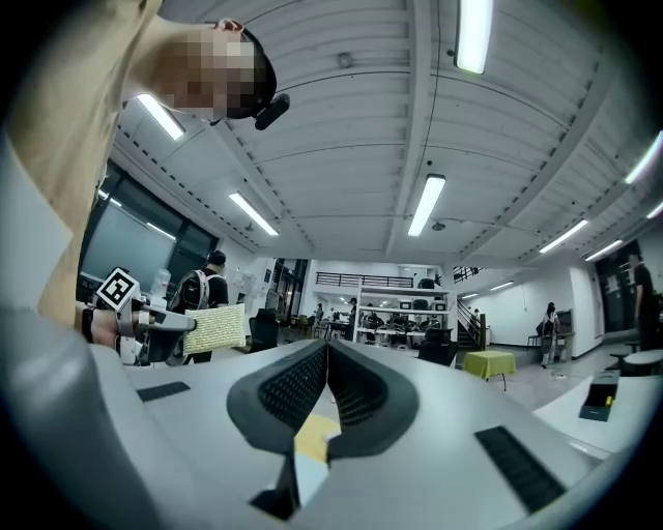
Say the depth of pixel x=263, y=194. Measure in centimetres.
210 centimeters
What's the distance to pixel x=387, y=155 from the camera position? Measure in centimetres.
150 centimeters
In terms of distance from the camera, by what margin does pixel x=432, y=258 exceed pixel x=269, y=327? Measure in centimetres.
114 centimeters
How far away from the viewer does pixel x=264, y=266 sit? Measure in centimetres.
490 centimeters
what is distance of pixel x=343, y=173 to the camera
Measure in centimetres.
184 centimeters
